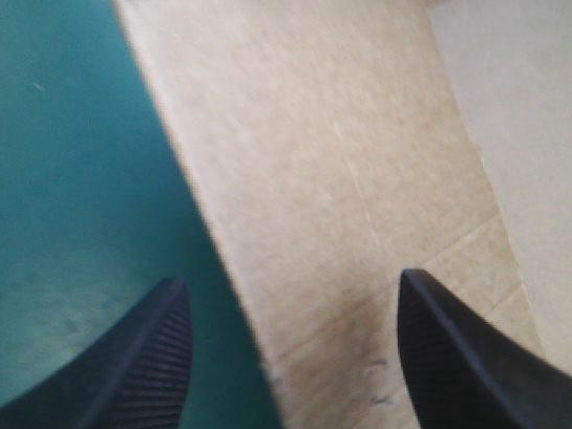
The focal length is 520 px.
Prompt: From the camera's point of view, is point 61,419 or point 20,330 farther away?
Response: Point 20,330

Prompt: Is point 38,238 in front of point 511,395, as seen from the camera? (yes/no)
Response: No

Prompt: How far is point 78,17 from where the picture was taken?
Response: Approximately 8.4 inches

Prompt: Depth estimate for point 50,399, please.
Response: Approximately 2.9 inches

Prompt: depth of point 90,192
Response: Approximately 8.8 inches

